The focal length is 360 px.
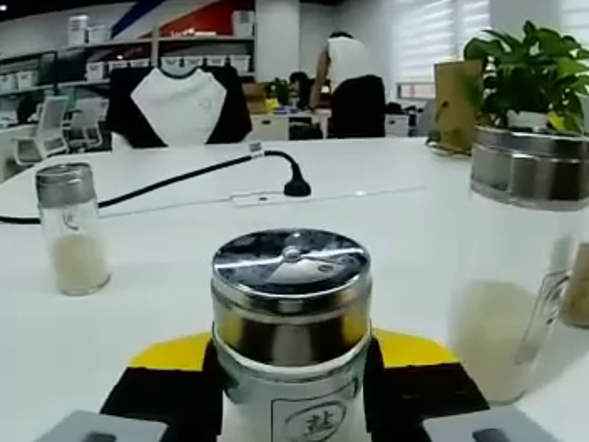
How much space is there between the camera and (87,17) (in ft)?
12.656

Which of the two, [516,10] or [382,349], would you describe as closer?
[382,349]

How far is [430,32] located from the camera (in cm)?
312.2

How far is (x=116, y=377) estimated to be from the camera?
15.1cm

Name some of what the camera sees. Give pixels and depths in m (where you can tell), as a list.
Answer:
- potted plant (537,76): 0.605 m
- small seasoning bottle (290,350): 0.082 m
- black cable (188,178)

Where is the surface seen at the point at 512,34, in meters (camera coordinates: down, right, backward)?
(-1.402, 1.724, -2.073)

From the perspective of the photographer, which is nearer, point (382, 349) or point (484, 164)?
point (382, 349)

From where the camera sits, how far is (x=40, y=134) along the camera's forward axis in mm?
2279

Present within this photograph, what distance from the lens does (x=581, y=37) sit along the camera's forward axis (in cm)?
150.7

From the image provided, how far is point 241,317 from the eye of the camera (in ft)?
0.268

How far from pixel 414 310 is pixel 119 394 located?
0.187 m

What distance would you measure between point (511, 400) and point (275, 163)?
2.062 feet

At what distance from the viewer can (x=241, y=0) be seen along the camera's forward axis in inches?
174.77

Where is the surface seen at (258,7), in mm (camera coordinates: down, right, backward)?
(-3093, -538, -4445)

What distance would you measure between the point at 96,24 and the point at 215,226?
536.0 centimetres

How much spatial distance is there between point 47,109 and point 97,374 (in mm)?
2961

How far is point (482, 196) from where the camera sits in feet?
0.384

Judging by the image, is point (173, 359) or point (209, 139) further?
point (209, 139)
